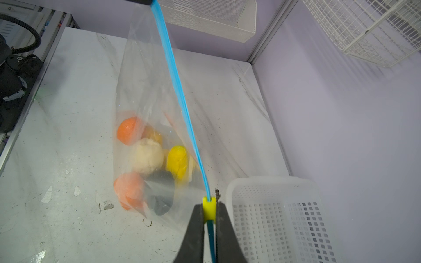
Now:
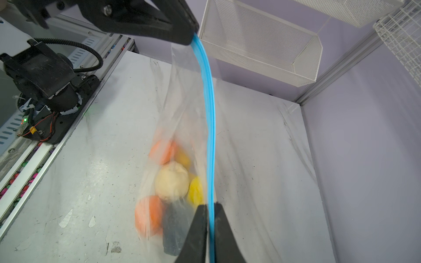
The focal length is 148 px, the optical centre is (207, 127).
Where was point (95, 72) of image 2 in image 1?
[34, 52]
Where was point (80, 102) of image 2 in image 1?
[25, 86]
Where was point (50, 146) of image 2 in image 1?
[3, 134]
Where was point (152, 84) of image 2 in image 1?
[105, 59]
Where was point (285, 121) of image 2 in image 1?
[240, 78]
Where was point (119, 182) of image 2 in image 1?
[95, 153]
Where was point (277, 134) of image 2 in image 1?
[234, 90]
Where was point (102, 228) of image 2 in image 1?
[89, 194]
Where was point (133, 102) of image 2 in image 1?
[90, 79]
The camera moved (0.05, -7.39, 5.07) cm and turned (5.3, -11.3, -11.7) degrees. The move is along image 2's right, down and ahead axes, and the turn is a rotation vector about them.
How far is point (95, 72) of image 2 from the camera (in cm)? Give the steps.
In image 1: (34, 52)
Lens distortion: small, but non-square pixels can throw off triangulation
Depth by eye ≈ 45.2 cm
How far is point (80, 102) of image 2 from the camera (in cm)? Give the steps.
In image 1: (25, 86)
Lens distortion: small
Corrected for the turn = (25, 86) rotated by (-5.3, 11.3, 11.7) degrees = (96, 80)
Parallax in y = 80 − 102 = -22 px
Pixels from centre = 80 − 127 = -47 px
Depth = (focal length × move down − pixels from centre × move ahead) / parallax = (148 × (-7.39) − (-47) × 5.07) / (-22) = (-1093.72 − (-238.29)) / (-22) = -855.43 / (-22) = 38.9 cm
